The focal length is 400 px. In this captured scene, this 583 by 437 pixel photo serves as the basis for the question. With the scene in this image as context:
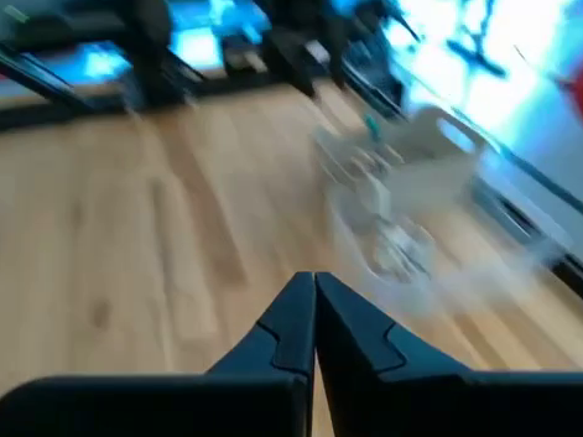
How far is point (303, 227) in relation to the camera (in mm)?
503

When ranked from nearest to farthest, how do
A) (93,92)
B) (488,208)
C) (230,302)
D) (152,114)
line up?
(230,302), (488,208), (152,114), (93,92)

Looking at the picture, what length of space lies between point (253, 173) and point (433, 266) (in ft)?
0.917

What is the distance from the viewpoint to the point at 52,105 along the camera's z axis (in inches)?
28.04

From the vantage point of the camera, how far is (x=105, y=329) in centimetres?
39.1

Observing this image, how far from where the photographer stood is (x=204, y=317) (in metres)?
0.404

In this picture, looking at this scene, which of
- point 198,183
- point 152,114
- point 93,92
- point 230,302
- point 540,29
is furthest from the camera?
point 540,29

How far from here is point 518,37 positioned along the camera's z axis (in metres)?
3.374

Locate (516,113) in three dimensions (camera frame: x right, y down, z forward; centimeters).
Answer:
(137.4, -64.3, 246.7)

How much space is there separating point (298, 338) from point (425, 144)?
57.2 centimetres

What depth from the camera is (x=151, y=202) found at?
0.537 metres

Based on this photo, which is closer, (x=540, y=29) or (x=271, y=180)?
(x=271, y=180)

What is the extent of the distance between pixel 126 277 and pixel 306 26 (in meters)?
0.335

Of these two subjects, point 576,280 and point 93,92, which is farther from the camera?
point 93,92

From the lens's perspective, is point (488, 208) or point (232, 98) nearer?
point (488, 208)

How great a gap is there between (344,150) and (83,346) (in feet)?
1.299

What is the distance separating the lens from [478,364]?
369mm

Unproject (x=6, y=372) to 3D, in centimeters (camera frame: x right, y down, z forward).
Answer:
(-26.2, 14.1, 35.7)

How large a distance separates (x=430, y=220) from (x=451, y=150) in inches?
4.55

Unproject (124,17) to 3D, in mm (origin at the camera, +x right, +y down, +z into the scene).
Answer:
(-268, -320, 626)

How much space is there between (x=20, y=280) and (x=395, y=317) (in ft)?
1.346

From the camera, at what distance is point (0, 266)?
45.1cm

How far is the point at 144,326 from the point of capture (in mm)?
395
